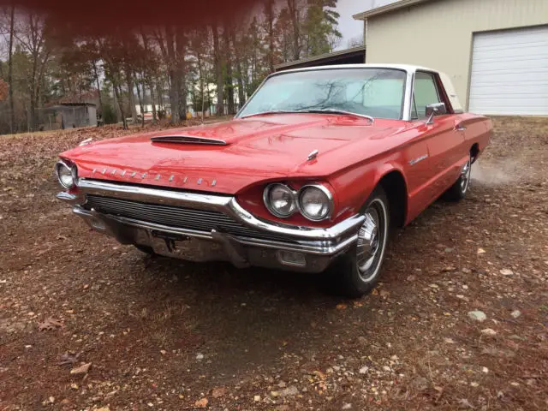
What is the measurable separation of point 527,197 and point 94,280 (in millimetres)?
4953

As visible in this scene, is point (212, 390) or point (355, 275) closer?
point (212, 390)

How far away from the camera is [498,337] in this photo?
2656mm

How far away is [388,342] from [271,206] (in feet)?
3.41

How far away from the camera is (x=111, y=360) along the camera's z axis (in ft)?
8.37

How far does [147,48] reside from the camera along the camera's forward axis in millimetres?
928

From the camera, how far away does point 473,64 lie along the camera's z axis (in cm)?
1555

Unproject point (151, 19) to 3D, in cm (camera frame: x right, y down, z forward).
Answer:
(-15, -23, 58)

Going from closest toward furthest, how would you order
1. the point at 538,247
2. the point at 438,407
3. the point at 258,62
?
the point at 438,407
the point at 538,247
the point at 258,62

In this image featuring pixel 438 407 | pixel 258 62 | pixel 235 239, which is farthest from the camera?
pixel 258 62

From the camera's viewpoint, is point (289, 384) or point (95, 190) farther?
point (95, 190)

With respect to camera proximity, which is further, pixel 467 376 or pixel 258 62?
pixel 258 62

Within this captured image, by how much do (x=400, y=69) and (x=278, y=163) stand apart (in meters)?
2.24

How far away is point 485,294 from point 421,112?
1.73 metres

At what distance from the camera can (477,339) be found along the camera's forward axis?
2648 mm

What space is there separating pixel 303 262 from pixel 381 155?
3.01 feet

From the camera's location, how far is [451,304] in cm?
305

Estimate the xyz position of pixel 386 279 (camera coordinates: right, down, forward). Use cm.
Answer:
(83, 55, 343)

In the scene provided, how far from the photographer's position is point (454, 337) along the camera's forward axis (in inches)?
105

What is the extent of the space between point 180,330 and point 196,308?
265 mm

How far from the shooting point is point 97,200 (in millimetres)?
2951

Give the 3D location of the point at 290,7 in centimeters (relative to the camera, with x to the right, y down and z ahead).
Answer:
(3, -34, 79)

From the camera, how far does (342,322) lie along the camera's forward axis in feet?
9.43
